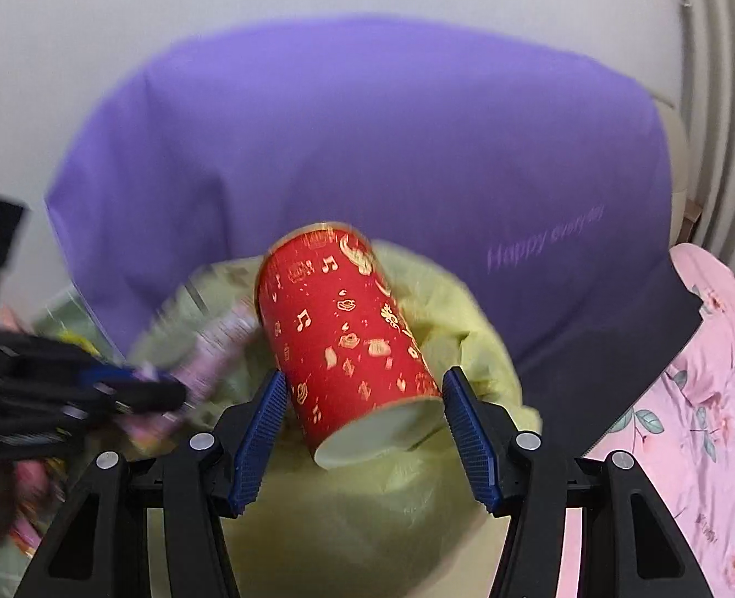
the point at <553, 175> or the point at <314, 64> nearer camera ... point at <314, 64>
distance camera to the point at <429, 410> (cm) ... 11.8
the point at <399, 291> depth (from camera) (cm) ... 16.2
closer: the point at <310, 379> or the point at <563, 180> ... point at <310, 379>
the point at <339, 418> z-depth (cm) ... 10.4
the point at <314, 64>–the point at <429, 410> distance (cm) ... 27.6
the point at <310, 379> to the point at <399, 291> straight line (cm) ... 6.7
